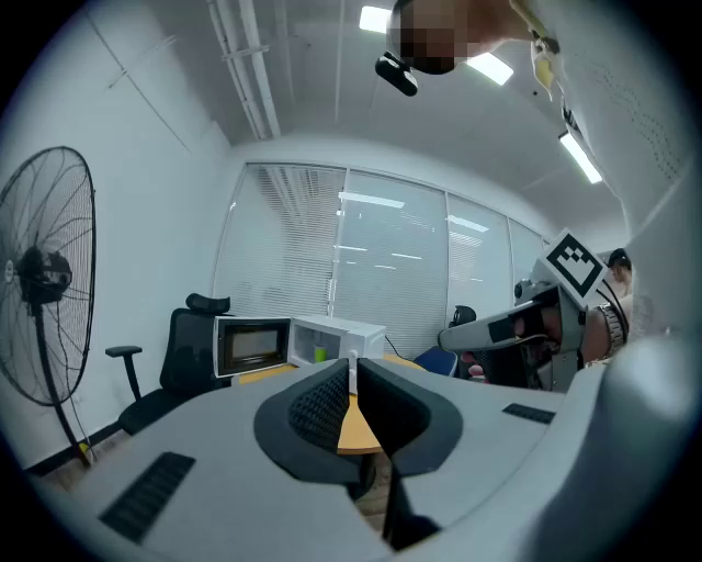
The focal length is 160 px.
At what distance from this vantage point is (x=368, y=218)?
1563 mm

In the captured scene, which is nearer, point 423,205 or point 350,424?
point 350,424

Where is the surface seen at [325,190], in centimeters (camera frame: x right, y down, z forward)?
(-27.6, -91.4, 158.8)

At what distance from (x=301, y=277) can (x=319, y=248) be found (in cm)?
31.4

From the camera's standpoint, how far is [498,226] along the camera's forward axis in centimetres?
168.8

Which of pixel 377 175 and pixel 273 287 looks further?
pixel 377 175

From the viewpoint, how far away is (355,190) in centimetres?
160.1

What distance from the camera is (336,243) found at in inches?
59.47

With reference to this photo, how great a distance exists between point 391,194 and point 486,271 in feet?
4.54

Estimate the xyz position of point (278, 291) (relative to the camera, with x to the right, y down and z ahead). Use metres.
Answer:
(-0.668, 0.121, 1.419)

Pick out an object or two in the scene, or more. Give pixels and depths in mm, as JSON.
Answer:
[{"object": "cup", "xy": [318, 353], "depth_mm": 782}]

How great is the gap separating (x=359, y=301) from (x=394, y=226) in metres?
0.81

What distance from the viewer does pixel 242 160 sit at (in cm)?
155.4

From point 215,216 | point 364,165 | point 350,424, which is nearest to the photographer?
point 350,424

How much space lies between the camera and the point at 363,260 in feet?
4.92

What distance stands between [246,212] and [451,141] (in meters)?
2.93

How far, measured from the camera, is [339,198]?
1.58 m

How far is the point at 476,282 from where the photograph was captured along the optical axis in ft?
5.07
